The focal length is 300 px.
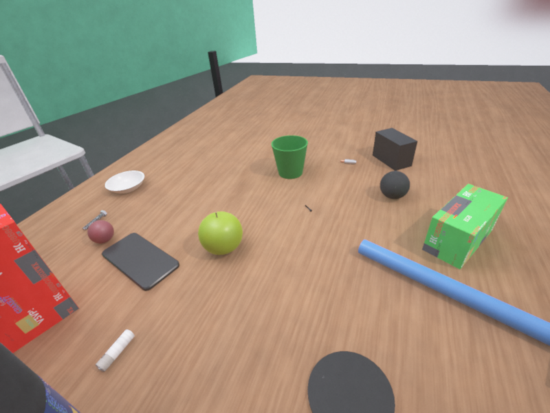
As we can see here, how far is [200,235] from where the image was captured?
490mm

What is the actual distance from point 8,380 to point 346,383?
303 mm

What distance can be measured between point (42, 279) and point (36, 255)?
3.7 cm

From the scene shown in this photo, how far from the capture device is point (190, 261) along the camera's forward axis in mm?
512

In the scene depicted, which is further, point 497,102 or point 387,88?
point 387,88

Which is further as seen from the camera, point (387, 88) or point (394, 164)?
point (387, 88)

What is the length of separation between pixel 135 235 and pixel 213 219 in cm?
18.0

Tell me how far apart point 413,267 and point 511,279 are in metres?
0.144

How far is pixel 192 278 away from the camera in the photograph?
18.96 inches

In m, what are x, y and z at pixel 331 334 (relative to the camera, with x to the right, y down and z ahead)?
(0.073, 0.166, 0.391)

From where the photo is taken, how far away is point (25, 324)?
0.397 metres

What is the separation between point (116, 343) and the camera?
0.385 m

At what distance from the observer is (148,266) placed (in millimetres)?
497

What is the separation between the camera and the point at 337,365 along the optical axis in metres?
0.355

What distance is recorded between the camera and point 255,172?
2.421ft

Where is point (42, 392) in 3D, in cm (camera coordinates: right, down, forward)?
(-15.6, 12.5, 20.3)

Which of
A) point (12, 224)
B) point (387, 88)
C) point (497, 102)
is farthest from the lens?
point (387, 88)

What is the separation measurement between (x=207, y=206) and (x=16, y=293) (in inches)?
13.18

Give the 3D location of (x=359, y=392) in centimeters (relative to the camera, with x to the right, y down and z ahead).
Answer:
(9.2, 20.3, 33.2)

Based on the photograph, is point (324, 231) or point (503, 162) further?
point (503, 162)

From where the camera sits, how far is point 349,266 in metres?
0.480

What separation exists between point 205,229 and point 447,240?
37.2 centimetres

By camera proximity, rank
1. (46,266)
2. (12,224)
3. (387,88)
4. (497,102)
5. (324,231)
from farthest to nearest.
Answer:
(387,88), (497,102), (324,231), (46,266), (12,224)
